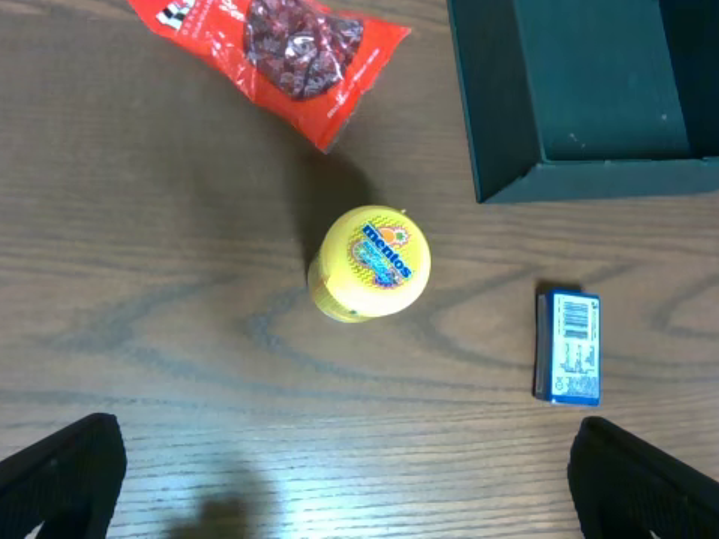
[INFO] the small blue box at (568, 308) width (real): 1.6 inches
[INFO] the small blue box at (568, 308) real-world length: 3.0 inches
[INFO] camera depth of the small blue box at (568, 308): 13.1 inches
